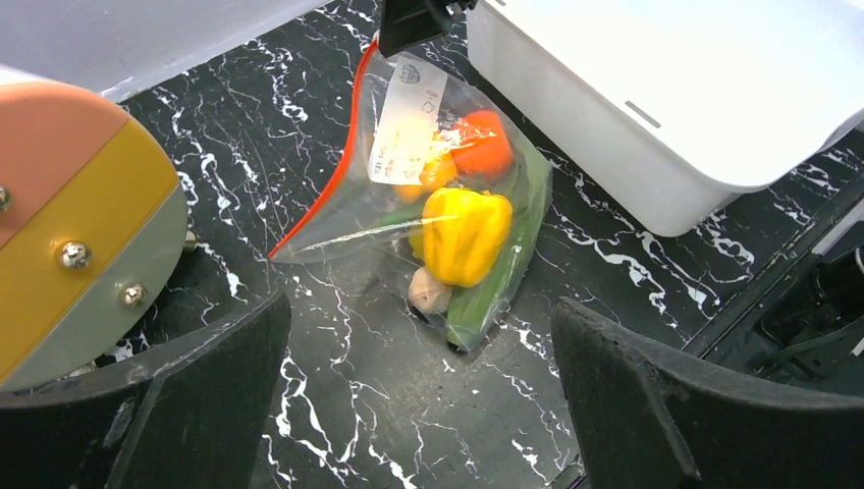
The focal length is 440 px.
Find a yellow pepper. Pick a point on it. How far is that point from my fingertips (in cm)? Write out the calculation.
Where the fingertips would meet: pixel (418, 304), depth ≈ 14.9 cm
Yellow pepper: pixel (466, 214), depth ≈ 37.0 cm
Forward = object depth - fingertip depth = 37.0 - 14.9 = 22.1 cm
Right of the fingertips ≈ 3.7 cm
Down from the fingertips ≈ -4.7 cm
Distance = √(forward² + right² + down²) = √(22.1² + 3.7² + (-4.7)²) = 22.9 cm
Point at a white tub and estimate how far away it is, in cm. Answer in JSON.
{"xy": [688, 94], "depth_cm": 38.8}
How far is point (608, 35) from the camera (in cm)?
43.2
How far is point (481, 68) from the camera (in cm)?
58.4
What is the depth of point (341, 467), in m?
0.383
